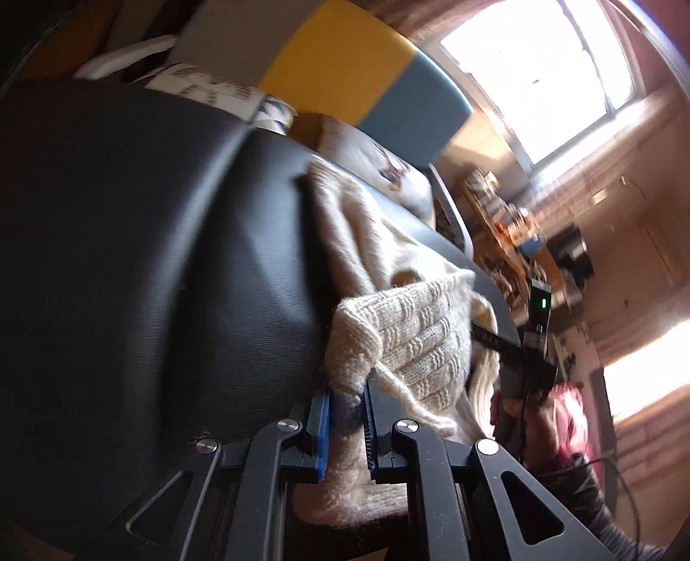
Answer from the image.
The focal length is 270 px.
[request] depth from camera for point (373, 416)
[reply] 8.7 cm
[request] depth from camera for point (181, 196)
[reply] 21.1 cm
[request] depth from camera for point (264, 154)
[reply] 31.4 cm
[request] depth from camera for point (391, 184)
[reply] 75.7 cm
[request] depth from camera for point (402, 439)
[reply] 7.4 cm
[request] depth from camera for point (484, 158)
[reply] 117.6 cm
